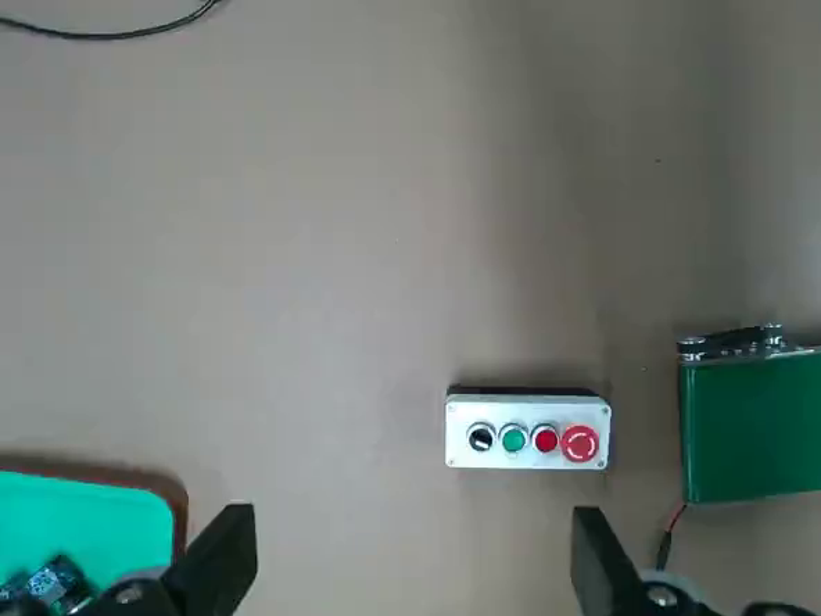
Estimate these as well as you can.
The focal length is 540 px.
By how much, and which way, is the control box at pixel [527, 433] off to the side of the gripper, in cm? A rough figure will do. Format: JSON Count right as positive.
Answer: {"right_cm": 9}
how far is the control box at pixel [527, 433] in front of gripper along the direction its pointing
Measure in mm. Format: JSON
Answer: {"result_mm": 388}
